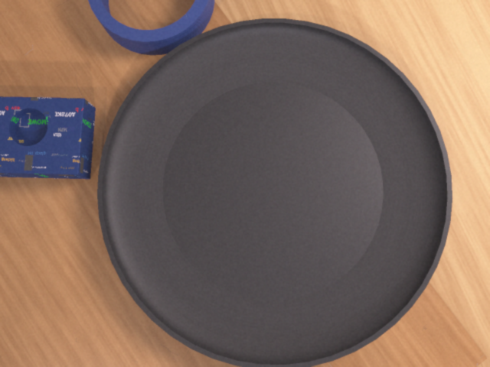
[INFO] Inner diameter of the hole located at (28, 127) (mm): 28
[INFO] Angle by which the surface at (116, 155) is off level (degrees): 32
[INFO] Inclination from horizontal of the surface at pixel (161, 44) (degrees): 90
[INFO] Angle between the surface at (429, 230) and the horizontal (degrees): 29
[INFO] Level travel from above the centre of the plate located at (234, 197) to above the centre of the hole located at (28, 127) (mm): 180
